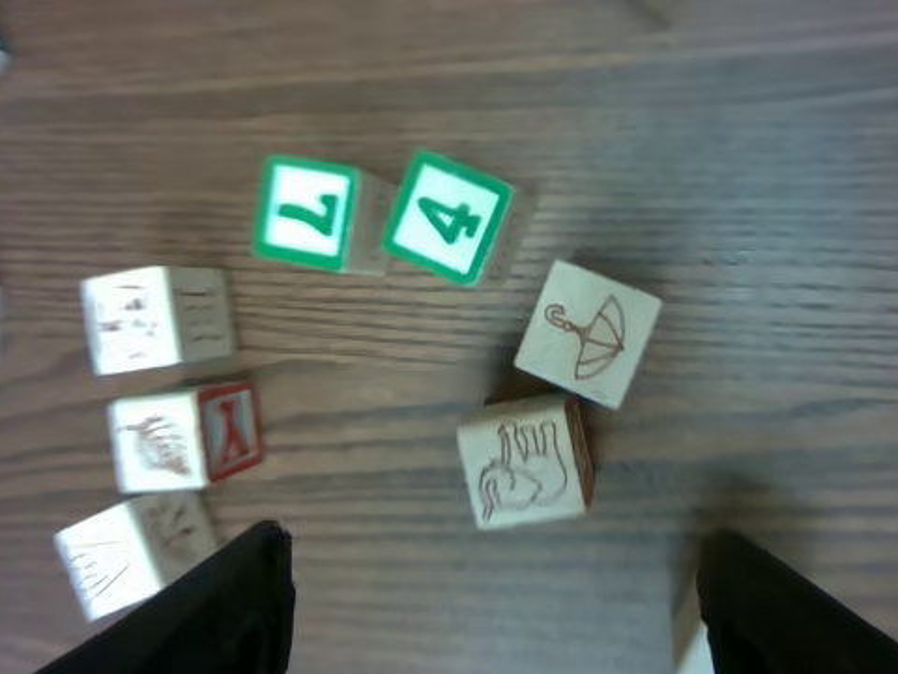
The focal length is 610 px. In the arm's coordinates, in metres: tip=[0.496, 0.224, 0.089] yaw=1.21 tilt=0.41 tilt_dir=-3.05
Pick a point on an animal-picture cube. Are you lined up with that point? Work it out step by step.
Animal-picture cube: pixel (526, 470)
Going straight down, the gripper lands at: (557, 454)
Gap right in the picture ~ -0.008 m
Gap up in the picture ~ -0.005 m
Picture right, in the arm's axes = (cos(yaw), sin(yaw)) = (cos(1.21), sin(1.21)) = (0.353, 0.936)
Picture up, in the arm's axes = (-sin(yaw), cos(yaw)) = (-0.936, 0.353)
Move = gap right * picture right + gap up * picture up = -0.008 * (0.353, 0.936) + (-0.005) * (-0.936, 0.353) = (0.002, -0.009) m
Goal = tip + move = (0.496, 0.224) + (0.002, -0.009) = (0.498, 0.215) m
Distance to move = sqrt(0.002**2 + (-0.009)**2) = 0.009 m
Lined up (within 0.02 m)? 0.009 < 0.02, so yes
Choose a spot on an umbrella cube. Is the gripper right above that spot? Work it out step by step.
Umbrella cube: pixel (590, 332)
Going straight down, the gripper lands at: (557, 454)
Gap right in the picture ~ 0.008 m
Gap up in the picture ~ 0.032 m
Picture right, in the arm's axes = (cos(yaw), sin(yaw)) = (cos(1.21), sin(1.21)) = (0.353, 0.936)
Picture up, in the arm's axes = (-sin(yaw), cos(yaw)) = (-0.936, 0.353)
Move = gap right * picture right + gap up * picture up = 0.008 * (0.353, 0.936) + 0.032 * (-0.936, 0.353) = (-0.027, 0.019) m
Goal = tip + move = (0.496, 0.224) + (-0.027, 0.019) = (0.469, 0.243) m
Distance to move = sqrt((-0.027)**2 + 0.019**2) = 0.033 m
Lined up (within 0.02 m)? 0.033 >= 0.02, so no
